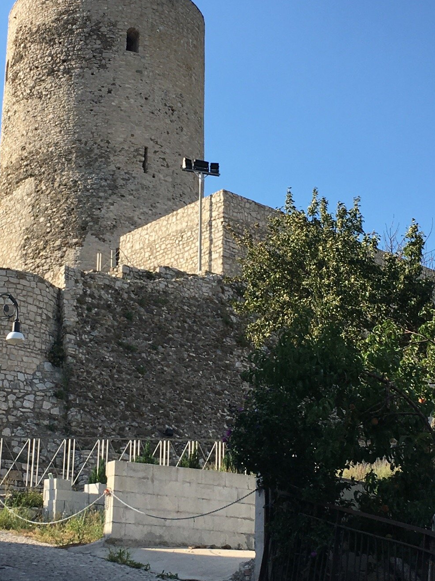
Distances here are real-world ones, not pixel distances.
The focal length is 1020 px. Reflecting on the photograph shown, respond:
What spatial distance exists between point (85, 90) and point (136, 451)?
1511 centimetres

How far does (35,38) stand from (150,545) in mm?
20978

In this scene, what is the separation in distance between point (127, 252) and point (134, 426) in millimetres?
8469

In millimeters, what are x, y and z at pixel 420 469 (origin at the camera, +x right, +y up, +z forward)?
(1904, -1677, 9729)

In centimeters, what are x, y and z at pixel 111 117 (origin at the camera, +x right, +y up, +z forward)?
(-305, 498, 2930)

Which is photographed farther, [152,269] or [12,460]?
[152,269]

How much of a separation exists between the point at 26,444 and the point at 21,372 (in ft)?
5.46

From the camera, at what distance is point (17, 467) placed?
58.1 ft

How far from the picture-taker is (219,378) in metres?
21.8

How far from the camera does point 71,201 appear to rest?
28.6 m

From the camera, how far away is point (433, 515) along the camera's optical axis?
861cm

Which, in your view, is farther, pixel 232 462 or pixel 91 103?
pixel 91 103

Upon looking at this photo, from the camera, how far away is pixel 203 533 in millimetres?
14587

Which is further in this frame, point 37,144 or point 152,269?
point 37,144

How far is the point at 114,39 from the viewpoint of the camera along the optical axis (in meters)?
30.2

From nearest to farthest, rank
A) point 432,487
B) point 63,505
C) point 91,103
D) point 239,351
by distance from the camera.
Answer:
1. point 432,487
2. point 63,505
3. point 239,351
4. point 91,103

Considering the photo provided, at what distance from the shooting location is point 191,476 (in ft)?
48.3

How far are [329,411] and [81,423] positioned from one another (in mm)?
10009

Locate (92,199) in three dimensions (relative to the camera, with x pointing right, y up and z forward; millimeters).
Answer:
(-3516, 2541, 28463)

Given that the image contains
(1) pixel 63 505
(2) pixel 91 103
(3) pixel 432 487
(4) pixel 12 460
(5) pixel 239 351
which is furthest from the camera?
(2) pixel 91 103

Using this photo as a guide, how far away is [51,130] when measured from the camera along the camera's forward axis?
29625 millimetres

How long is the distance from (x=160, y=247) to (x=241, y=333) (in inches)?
150

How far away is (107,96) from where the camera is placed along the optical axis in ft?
96.8
